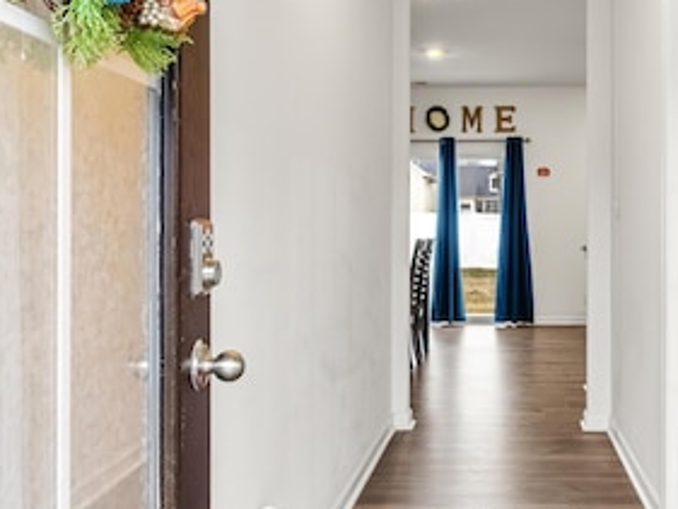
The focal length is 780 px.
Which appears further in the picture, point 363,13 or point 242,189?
point 363,13

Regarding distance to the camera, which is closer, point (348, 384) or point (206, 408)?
point (206, 408)

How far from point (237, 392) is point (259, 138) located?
23.9 inches

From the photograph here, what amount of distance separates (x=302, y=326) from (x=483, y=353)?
4503 millimetres

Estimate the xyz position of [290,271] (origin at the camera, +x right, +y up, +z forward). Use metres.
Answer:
(-0.12, -0.04, 2.26)

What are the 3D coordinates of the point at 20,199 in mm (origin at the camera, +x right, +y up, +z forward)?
(-320, 60, 885)

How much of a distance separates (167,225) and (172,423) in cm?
26

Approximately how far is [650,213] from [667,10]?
0.77 metres

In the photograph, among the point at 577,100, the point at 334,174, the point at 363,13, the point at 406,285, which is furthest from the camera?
the point at 577,100

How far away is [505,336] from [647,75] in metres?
5.00

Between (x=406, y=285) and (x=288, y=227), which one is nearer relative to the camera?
(x=288, y=227)

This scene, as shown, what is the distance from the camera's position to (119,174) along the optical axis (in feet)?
3.37

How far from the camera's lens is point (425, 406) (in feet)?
15.5

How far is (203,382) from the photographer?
1.17m

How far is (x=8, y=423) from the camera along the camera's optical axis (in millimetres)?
888

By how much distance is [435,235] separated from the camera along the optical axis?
897 cm

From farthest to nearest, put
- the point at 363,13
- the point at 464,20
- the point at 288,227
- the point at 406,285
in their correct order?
1. the point at 464,20
2. the point at 406,285
3. the point at 363,13
4. the point at 288,227

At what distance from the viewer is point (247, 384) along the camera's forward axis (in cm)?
191

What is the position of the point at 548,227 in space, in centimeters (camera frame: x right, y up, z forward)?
(239, 30, 865)

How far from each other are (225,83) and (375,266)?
2050mm

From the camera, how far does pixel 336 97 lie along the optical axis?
9.39 feet

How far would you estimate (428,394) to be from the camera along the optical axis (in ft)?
16.6

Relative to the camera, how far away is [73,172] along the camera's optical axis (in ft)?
3.13
